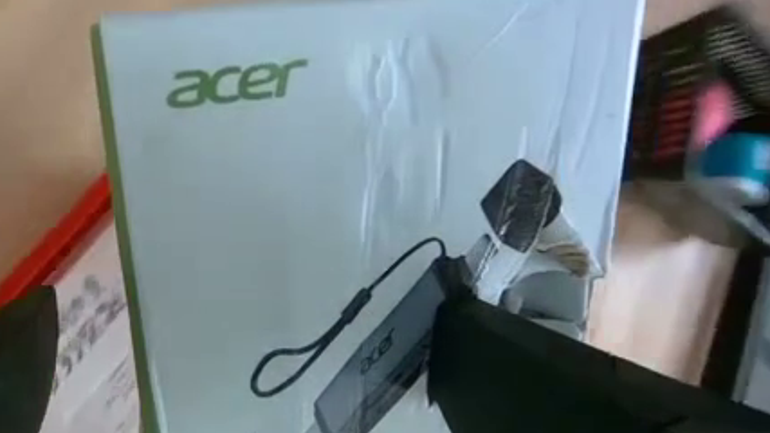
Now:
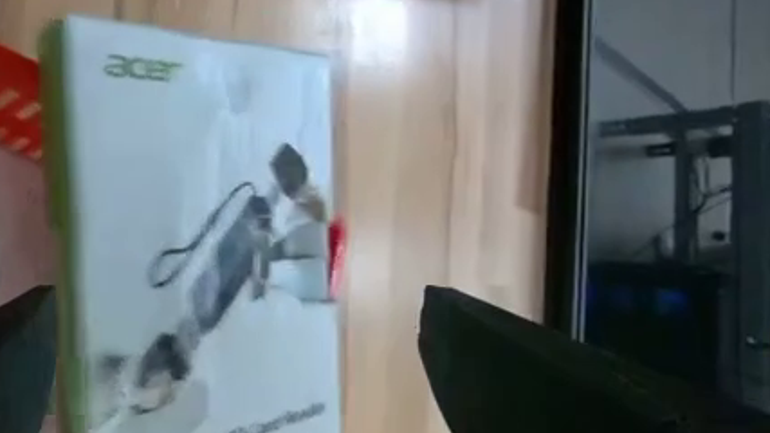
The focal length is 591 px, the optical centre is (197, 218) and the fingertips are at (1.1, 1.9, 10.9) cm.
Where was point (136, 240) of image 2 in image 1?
[231, 339]
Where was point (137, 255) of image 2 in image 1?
[236, 356]
